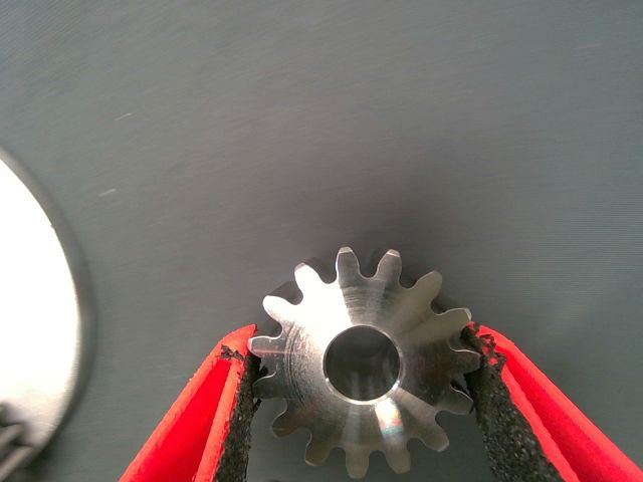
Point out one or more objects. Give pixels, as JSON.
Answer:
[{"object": "larger gear", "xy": [362, 362]}]

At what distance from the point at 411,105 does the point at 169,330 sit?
102 mm

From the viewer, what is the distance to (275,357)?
3.14 inches

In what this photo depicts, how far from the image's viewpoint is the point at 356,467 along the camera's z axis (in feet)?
0.26

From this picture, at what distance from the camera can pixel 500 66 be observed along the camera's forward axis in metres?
0.12

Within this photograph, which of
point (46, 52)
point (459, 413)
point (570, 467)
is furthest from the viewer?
point (46, 52)

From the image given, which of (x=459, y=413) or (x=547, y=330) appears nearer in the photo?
(x=459, y=413)

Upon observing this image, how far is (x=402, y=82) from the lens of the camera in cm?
11.8

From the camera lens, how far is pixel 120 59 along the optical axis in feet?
0.38

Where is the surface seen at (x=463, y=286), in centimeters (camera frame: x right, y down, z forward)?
(4.3, 1.6, 12.1)

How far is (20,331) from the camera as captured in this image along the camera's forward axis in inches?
4.48

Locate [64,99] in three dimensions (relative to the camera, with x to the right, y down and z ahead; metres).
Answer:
(-0.079, -0.041, 0.115)

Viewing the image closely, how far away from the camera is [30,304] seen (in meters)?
0.11

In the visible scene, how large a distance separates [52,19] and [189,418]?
11.9cm

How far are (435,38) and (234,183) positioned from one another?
7.5cm

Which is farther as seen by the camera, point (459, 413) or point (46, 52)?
point (46, 52)

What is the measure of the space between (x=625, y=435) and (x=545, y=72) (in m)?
0.12

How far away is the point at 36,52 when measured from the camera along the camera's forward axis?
113 mm
